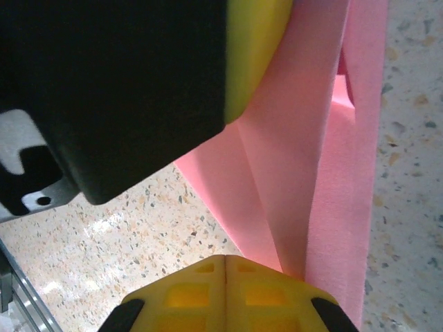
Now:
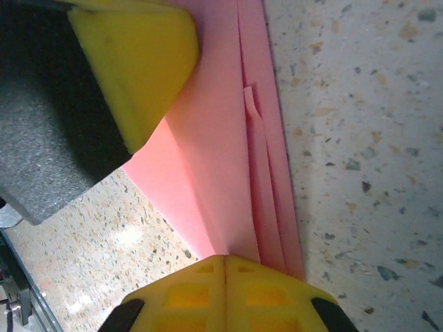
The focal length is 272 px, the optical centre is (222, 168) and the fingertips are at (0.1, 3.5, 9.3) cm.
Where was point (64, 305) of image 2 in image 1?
[59, 291]
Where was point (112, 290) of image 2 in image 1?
[127, 275]
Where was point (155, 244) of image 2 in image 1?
[195, 226]
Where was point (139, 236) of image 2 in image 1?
[174, 216]
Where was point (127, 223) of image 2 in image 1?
[158, 202]
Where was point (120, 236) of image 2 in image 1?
[146, 217]
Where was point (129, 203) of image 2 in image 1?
[163, 180]
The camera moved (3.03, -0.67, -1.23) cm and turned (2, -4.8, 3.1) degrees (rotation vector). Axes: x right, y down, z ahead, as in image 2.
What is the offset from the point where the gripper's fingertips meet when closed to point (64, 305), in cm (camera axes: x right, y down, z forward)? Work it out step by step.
In image 1: (59, 291)
Lens distortion: small
Without the rotation = (59, 291) rotated by (-2, 4.8, -3.1) degrees = (93, 305)
Parallax in x = 93 − 64 = 29 px
Pixels from centre = 93 − 222 = -129 px
Depth = (focal length × move right − pixels from centre × move ahead) ÷ parallax = (272 × 3.03 − (-129) × (-1.23)) ÷ 29 = (824.16 − 158.67) ÷ 29 = 665.49 ÷ 29 = 22.9 cm
Right of the camera ≈ -13.5 cm
Down from the camera ≈ 11.7 cm
From the fingertips = (right, down, depth) − fingertips = (-13.5, 11.7, 22.9) − (0.1, 3.5, 9.3) = (-13.6, 8.2, 13.6) cm
Between the fingers? no
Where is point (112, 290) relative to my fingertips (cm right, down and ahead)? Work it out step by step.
In image 1: (127, 275)
Lens distortion: small
Without the rotation = (127, 275) rotated by (-2, 4.8, -3.1) degrees = (157, 288)
Parallax in x = 157 − 112 = 45 px
Pixels from centre = 157 − 222 = -65 px
Depth = (focal length × move right − pixels from centre × move ahead) ÷ parallax = (272 × 3.03 − (-65) × (-1.23)) ÷ 45 = (824.16 − 79.95) ÷ 45 = 744.21 ÷ 45 = 16.5 cm
Right of the camera ≈ -6.8 cm
Down from the camera ≈ 7.5 cm
From the fingertips = (right, down, depth) − fingertips = (-6.8, 7.5, 16.5) − (0.1, 3.5, 9.3) = (-6.9, 4.0, 7.2) cm
Between the fingers? no
